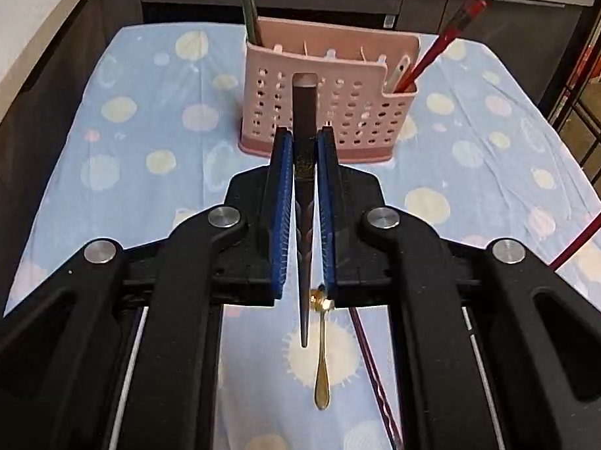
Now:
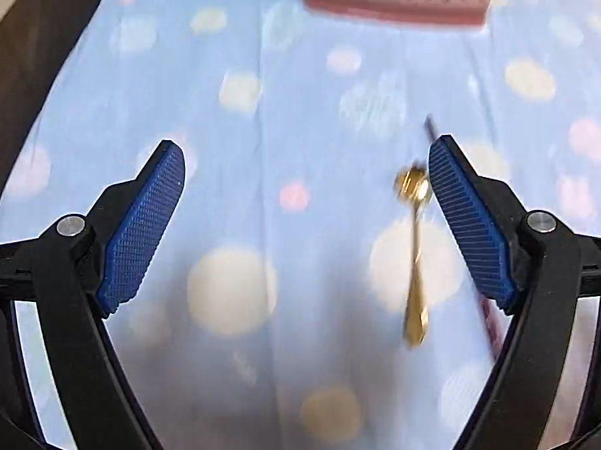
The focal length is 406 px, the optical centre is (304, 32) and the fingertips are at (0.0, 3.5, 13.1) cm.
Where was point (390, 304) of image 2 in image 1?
[304, 382]
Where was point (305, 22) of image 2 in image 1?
[240, 164]
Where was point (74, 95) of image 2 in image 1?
[57, 223]
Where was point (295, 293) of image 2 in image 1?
[235, 375]
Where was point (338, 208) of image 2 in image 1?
[264, 316]
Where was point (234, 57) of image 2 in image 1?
[183, 195]
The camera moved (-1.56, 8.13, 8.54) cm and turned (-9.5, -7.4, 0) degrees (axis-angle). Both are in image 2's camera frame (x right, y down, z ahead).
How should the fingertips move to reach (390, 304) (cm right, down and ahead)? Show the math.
Same point in image 1: (304, 382)
Lens distortion: too large to triangulate
Depth ≈ 18.6 cm
Right of the camera ≈ 4.8 cm
Down from the camera ≈ 15.2 cm
Offset = (right, down, depth) - fingertips = (4.8, 15.2, 18.6) - (0.0, 3.5, 13.1) = (4.8, 11.7, 5.5) cm
Between the fingers? no
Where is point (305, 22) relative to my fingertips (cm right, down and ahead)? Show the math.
Same point in image 1: (240, 164)
Lens distortion: too large to triangulate
Depth ≈ 36.6 cm
Right of the camera = (x - centre x) · depth / focal length = (305 - 304) · 36.6 / 406 = 0.1 cm
Down from the camera = (y - centre y) · depth / focal length = (22 - 32) · 36.6 / 406 = -0.9 cm
Offset = (right, down, depth) - fingertips = (0.1, -0.9, 36.6) - (0.0, 3.5, 13.1) = (0.1, -4.4, 23.5) cm
Between the fingers? no
